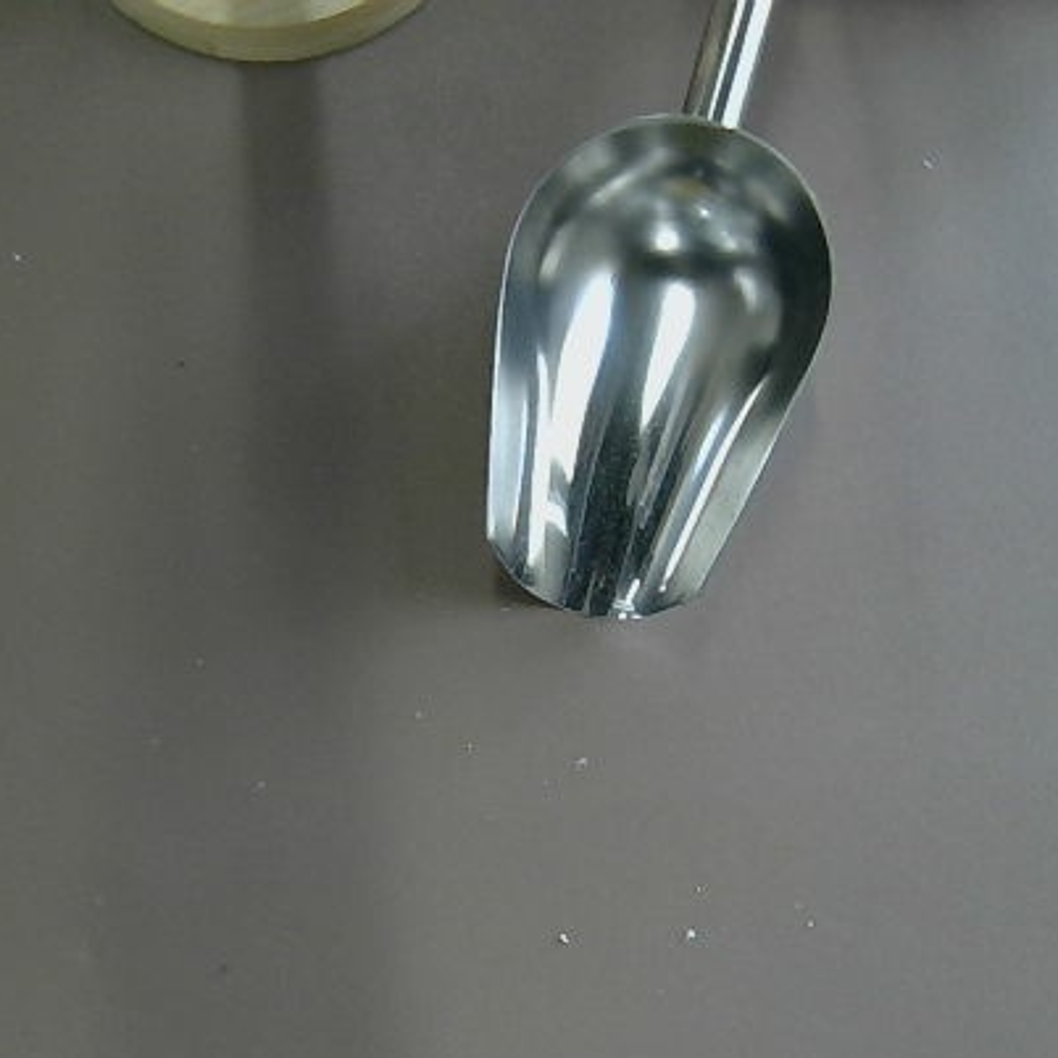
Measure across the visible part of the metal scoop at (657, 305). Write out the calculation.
Actual size ≈ 9.7 cm
Edge pixels: (501, 290), (824, 322)
Size in pixels = √((824 - 501)² + (322 - 290)²) = 325 px
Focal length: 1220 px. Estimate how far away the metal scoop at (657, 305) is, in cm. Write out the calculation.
Depth = focal length · actual size / size in pixels = 1220 · 9.7 / 325 = 36.4 cm
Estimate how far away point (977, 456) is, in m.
0.40
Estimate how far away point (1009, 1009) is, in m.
0.38
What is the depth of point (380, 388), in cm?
39.9
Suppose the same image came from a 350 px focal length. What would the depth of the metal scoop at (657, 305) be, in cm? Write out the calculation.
Depth = focal length · actual size / size in pixels = 350 · 9.7 / 325 = 10.4 cm
